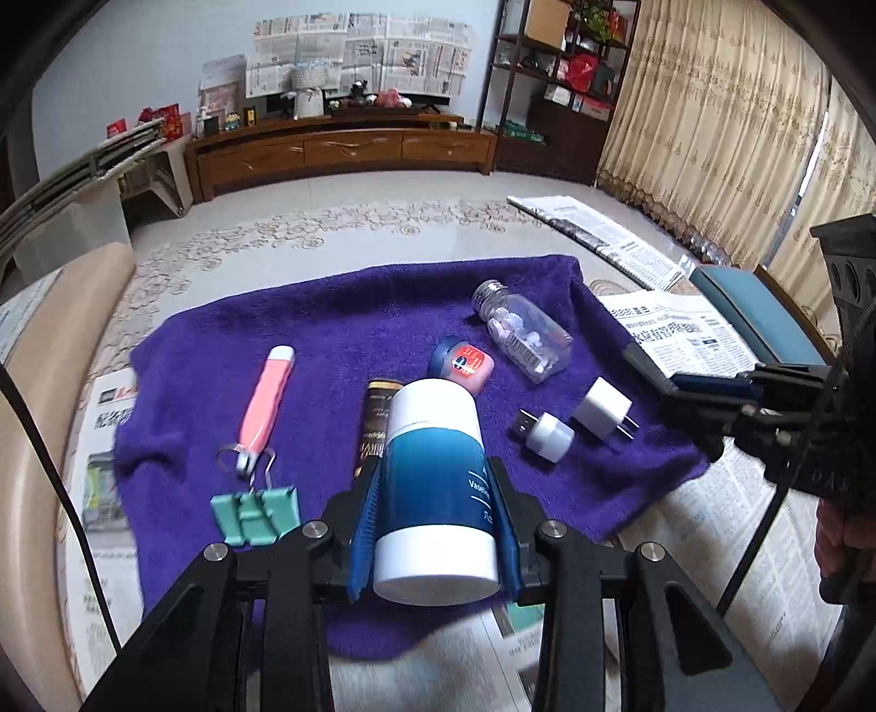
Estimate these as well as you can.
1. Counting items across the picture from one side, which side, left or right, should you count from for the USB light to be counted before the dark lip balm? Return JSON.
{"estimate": "right"}
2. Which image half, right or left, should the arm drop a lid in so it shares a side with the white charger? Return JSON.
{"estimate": "right"}
